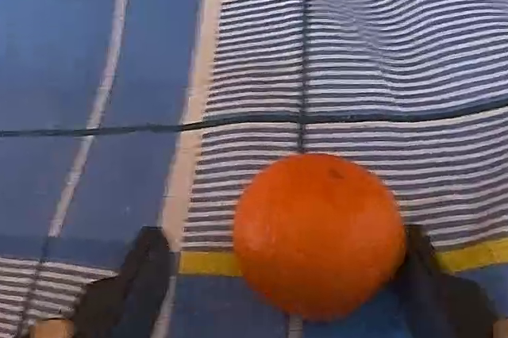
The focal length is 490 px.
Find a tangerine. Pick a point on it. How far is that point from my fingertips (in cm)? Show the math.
Where the fingertips would meet: at (283, 239), depth ≈ 12.9 cm
Tangerine: at (318, 230), depth ≈ 9.6 cm
Ahead = object depth - fingertip depth = 9.6 - 12.9 = -3.3 cm
Right of the fingertips ≈ 0.7 cm
Down from the fingertips ≈ -1.1 cm
Total distance = √(ahead² + right² + down²) = √((-3.3)² + 0.7² + (-1.1)²) = 3.5 cm
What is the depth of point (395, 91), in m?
0.149
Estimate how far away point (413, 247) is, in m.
0.103
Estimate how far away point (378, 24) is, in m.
0.168
